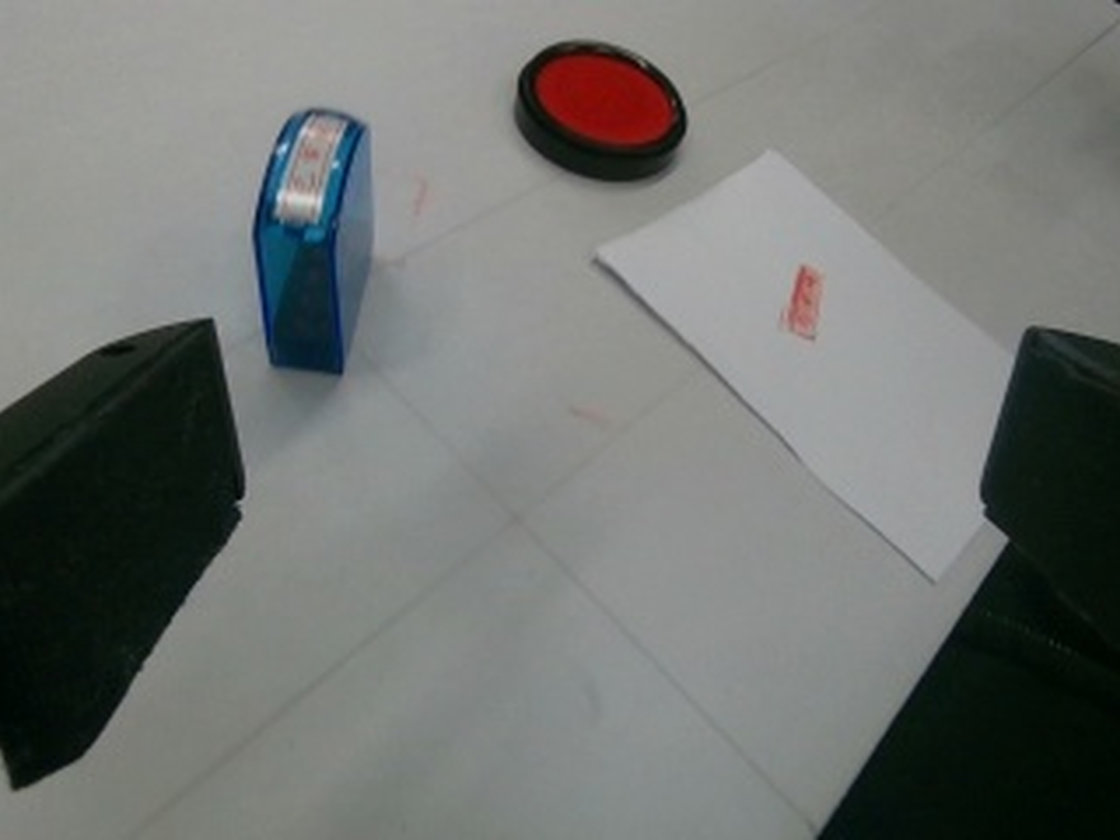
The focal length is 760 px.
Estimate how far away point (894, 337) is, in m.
0.279
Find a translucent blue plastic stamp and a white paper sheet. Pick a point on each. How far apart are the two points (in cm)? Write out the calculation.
Translucent blue plastic stamp: pixel (316, 211), depth ≈ 18.2 cm
White paper sheet: pixel (876, 383), depth ≈ 26.5 cm
Difference across the image ≈ 17.3 cm
Depth difference = 26.5 − 18.2 = 8.3 cm
Total distance = √(difference across the image² + depth difference²) = √(17.3² + 8.3²) = 19.2 cm
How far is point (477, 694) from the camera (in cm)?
18.2
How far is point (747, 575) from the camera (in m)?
0.214
